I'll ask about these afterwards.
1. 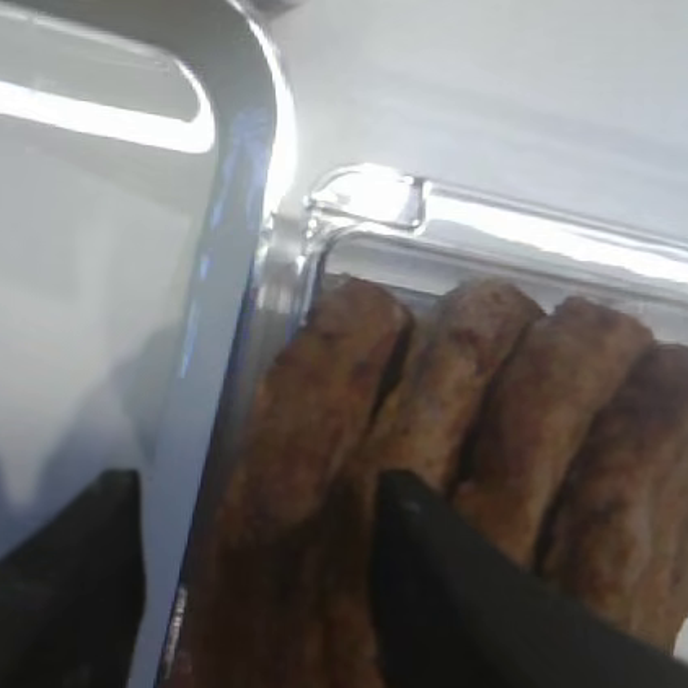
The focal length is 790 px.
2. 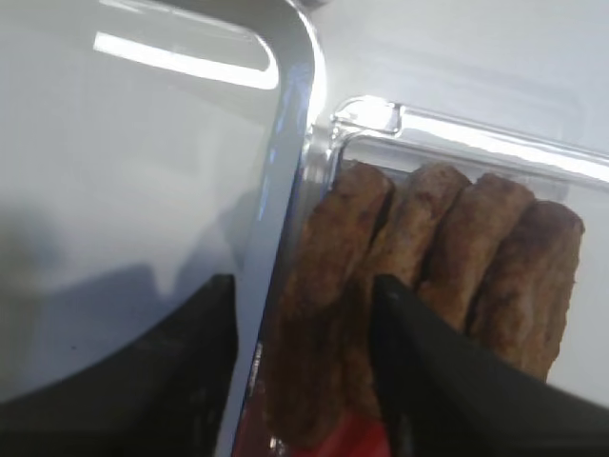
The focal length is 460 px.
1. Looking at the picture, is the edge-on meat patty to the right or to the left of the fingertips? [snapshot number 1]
right
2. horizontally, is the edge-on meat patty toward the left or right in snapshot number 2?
right
